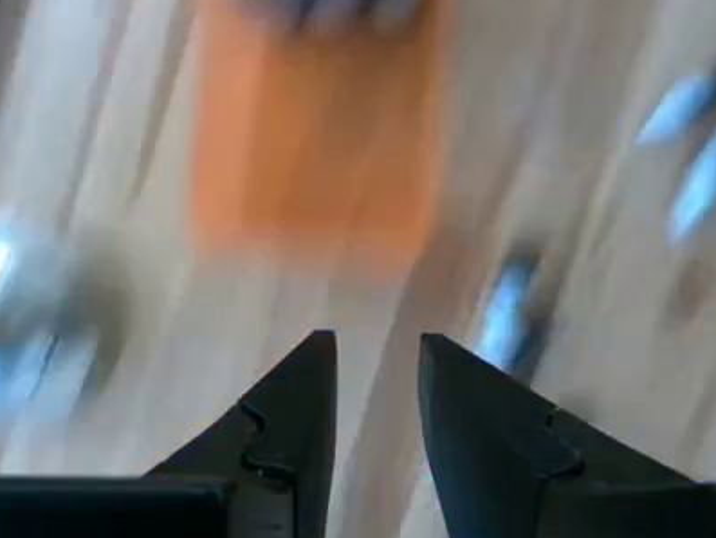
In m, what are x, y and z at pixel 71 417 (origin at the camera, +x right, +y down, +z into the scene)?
(-0.190, 0.099, 0.378)

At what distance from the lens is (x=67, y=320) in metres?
0.345

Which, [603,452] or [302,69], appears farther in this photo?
[302,69]

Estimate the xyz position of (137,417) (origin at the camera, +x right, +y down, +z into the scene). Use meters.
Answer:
(-0.143, 0.097, 0.373)

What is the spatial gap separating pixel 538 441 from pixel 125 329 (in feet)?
1.152

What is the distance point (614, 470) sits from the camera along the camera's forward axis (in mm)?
62

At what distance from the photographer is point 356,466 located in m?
0.358

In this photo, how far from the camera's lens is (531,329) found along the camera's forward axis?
344mm

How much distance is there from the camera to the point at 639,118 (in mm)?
338

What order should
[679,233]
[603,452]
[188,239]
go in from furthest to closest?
[188,239] > [679,233] > [603,452]

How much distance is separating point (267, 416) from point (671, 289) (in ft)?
1.071

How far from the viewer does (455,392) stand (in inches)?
3.32

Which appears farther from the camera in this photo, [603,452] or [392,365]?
[392,365]

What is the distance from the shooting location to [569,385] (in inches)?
13.55

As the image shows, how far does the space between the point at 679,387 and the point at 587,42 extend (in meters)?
0.204

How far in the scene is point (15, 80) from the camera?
37.8cm

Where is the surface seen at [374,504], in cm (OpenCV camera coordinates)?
(0.9, 14.4, 35.8)

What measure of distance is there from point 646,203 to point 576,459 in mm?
314

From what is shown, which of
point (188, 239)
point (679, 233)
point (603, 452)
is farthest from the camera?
point (188, 239)

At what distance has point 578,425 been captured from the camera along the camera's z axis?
73 mm

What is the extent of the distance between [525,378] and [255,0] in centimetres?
28.1

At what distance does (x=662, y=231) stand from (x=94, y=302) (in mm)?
339

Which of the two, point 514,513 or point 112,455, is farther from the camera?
point 112,455
